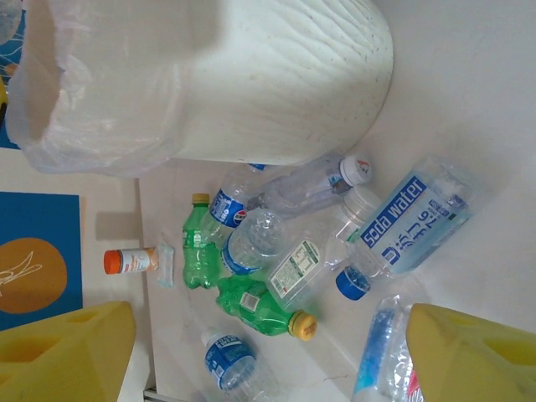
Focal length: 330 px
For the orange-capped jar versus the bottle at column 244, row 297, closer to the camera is the bottle.
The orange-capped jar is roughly five centimetres across.
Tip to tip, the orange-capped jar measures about eleven centimetres.
